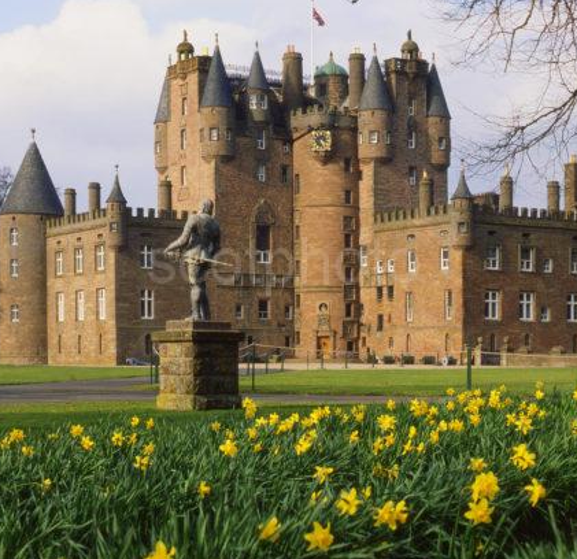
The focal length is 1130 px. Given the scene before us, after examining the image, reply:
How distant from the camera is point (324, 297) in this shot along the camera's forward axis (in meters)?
75.5

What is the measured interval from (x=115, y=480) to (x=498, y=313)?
63290mm

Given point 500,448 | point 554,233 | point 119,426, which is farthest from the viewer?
point 554,233

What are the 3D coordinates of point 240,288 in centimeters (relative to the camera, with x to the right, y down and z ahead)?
(-319, 59, 7488)

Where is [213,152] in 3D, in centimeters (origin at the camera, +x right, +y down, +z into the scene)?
(-493, -829, 7359)

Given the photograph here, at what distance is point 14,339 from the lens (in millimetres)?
74555

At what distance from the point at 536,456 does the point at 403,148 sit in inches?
2792

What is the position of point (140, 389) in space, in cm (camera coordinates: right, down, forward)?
(-387, 288, 2947)

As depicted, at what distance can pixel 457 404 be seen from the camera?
11.4m

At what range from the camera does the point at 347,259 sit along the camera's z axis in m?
75.8

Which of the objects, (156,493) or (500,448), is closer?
(156,493)

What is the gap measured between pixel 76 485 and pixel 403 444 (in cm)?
257

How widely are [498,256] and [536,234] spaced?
3.50 meters

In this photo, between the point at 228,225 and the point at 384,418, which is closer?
the point at 384,418

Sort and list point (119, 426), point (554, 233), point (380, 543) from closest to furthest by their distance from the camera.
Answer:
point (380, 543) → point (119, 426) → point (554, 233)

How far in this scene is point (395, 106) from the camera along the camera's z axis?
77.4 m

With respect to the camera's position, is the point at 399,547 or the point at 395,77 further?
the point at 395,77

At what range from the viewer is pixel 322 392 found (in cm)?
2661

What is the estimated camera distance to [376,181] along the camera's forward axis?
76.0 meters

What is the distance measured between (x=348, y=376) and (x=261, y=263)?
35.2 meters

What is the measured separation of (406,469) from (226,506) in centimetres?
167

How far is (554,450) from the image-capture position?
7.78 meters

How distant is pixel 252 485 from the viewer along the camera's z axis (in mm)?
6321
